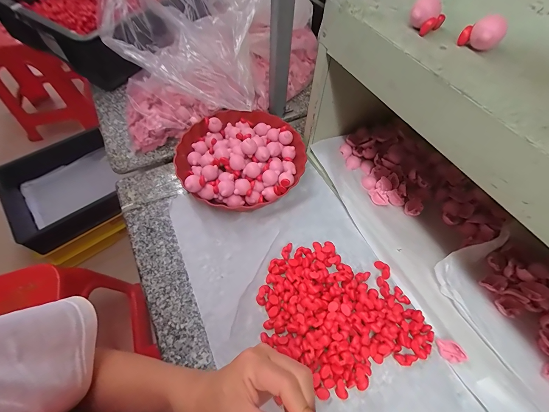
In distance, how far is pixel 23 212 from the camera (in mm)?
1106

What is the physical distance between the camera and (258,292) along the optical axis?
420 millimetres

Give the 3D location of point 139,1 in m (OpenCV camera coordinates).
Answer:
(-0.302, -0.458, 0.593)

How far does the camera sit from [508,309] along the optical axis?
399 mm

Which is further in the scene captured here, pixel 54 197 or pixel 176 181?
pixel 54 197

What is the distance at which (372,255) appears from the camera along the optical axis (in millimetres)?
460

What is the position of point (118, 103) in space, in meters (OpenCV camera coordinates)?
(-0.375, -0.246, 0.635)

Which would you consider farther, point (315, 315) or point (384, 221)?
point (384, 221)

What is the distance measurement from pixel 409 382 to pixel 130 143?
0.652 m

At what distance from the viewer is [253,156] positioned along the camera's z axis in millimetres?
505

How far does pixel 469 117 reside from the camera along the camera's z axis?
245 mm

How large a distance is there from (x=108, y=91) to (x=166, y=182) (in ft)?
1.036

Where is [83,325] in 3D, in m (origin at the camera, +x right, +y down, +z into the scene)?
(-0.199, 0.124, 0.277)

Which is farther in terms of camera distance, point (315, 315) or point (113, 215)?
point (113, 215)

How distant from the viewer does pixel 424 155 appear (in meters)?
0.524

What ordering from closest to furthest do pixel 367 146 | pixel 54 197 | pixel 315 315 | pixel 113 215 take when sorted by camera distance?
1. pixel 315 315
2. pixel 367 146
3. pixel 113 215
4. pixel 54 197

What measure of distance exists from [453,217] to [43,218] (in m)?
1.583

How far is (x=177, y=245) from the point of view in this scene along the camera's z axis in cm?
45.9

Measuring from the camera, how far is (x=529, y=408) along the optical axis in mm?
341

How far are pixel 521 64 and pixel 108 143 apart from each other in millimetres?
691

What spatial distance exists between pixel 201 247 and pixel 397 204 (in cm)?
36.4

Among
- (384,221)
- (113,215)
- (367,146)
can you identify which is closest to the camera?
(384,221)

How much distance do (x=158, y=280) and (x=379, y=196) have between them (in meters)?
0.414
